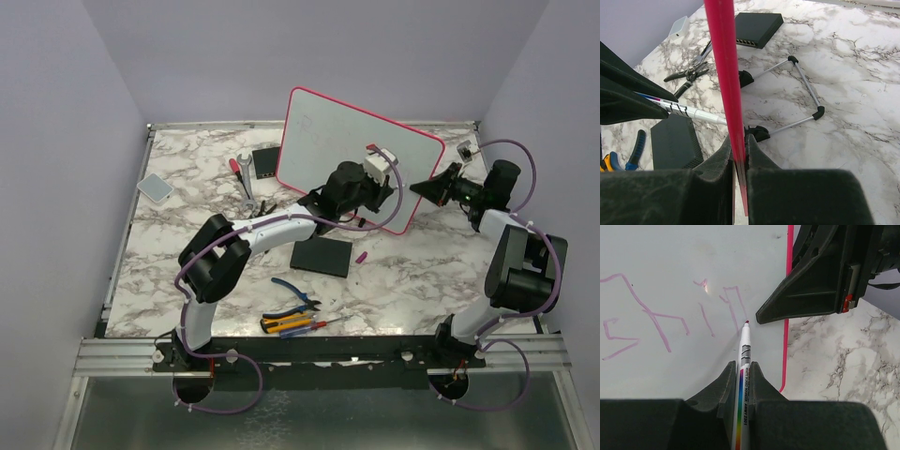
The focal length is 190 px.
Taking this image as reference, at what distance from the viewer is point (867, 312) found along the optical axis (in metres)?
0.440

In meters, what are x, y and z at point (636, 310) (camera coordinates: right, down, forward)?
(-0.084, -0.020, 0.144)

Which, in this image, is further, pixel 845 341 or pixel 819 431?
pixel 845 341

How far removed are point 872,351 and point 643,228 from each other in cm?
42.5

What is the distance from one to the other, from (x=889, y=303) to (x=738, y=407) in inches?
20.09

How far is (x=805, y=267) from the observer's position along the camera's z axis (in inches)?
6.76

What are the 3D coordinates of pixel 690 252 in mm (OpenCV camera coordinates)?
(-42, -61, 140)

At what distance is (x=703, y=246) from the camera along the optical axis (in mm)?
141

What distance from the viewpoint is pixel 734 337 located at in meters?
0.198

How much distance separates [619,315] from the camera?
141 mm

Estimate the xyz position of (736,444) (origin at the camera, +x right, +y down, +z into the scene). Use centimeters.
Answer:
(-0.6, 4.8, 8.6)

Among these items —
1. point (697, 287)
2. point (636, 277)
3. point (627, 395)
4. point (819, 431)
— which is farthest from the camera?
point (627, 395)

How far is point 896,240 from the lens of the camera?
173 mm

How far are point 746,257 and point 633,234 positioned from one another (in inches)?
3.10

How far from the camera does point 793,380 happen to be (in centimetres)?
34.0

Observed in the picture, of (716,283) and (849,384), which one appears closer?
(716,283)

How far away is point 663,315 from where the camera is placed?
155 mm

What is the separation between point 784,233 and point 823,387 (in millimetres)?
269

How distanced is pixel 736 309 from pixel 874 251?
0.127 metres

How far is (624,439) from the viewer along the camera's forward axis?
0.103 ft

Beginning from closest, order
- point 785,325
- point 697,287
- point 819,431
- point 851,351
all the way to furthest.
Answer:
point 819,431 < point 697,287 < point 785,325 < point 851,351

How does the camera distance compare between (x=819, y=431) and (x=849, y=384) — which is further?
(x=849, y=384)

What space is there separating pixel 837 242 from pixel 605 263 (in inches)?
6.75
